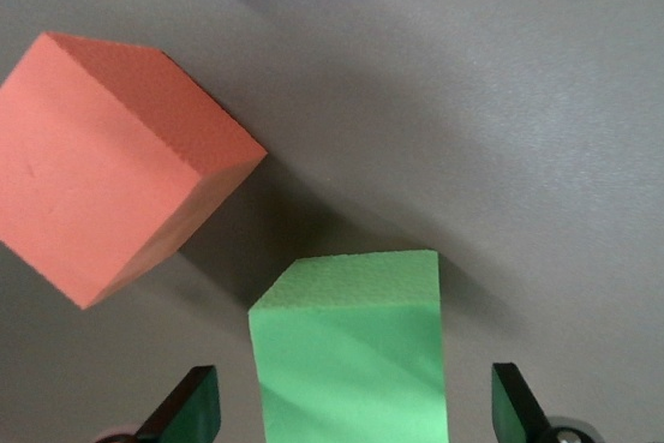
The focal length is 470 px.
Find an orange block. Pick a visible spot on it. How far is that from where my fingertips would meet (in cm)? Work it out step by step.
Where the fingertips would meet: pixel (356, 370), depth: about 16.4 cm
Orange block: pixel (121, 154), depth: about 13.2 cm
Ahead = object depth - fingertip depth = 13.2 - 16.4 = -3.2 cm
Right of the fingertips: about -6.5 cm
Down from the fingertips: about -7.3 cm
Distance = sqrt(ahead^2 + right^2 + down^2) = sqrt((-3.2)^2 + (-6.5)^2 + (-7.3)^2) = 10.3 cm
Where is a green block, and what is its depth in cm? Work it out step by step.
Pixel: (345, 330)
Edge pixels: (257, 371), (441, 360)
Apparent span = sqrt((441 - 257)^2 + (371 - 360)^2) = 184 px
Physical span: about 5.8 cm
Distance = focal length * physical span / apparent span = 470 * 5.8 / 184 = 14.8 cm
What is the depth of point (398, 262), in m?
0.181
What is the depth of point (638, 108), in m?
0.177
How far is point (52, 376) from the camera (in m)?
0.221
